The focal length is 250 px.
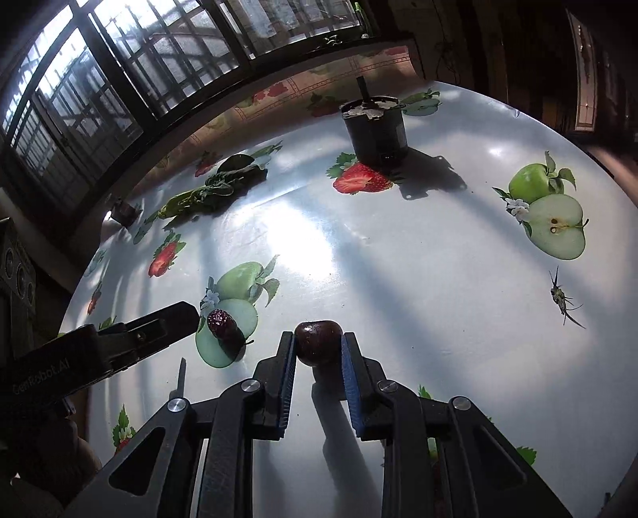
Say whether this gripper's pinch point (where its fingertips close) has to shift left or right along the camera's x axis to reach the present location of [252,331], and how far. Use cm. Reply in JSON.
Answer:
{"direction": "left", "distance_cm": 4.4}

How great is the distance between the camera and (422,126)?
0.24 meters

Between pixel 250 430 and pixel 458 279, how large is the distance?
0.434 feet

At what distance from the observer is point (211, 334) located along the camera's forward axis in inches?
6.84

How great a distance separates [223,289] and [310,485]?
16.2 cm

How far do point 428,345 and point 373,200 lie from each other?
0.13 meters

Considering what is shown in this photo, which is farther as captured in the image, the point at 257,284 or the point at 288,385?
the point at 257,284

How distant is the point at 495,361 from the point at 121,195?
1658 mm

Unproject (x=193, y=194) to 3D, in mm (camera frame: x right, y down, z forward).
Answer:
(-171, -113, 301)

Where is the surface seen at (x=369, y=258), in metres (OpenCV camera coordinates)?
(0.036, -0.011, 0.161)

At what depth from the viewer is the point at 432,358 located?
0.363ft

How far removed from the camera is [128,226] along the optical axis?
18.76 inches

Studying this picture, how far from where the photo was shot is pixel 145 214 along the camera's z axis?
452mm

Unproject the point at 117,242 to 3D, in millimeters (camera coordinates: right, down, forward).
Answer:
(-492, -80, 458)

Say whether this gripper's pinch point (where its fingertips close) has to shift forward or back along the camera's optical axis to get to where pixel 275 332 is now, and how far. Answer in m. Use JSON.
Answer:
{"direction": "forward", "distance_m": 0.026}

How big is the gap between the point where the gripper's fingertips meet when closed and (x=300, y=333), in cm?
1.4

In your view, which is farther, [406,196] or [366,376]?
[406,196]

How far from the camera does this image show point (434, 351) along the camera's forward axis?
0.11 meters

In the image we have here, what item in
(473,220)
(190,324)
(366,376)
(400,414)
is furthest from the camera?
(473,220)

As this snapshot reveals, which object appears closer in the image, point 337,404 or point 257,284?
point 337,404

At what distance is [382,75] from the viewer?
1.108 feet

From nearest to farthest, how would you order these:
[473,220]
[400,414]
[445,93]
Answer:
[400,414], [473,220], [445,93]

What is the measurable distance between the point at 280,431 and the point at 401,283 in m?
0.11

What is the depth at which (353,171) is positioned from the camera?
0.23 meters

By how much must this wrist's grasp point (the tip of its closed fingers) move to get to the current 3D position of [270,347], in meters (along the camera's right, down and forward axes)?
(-0.030, 0.010, 0.021)

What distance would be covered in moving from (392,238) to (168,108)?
55.49 inches

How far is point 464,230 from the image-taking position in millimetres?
144
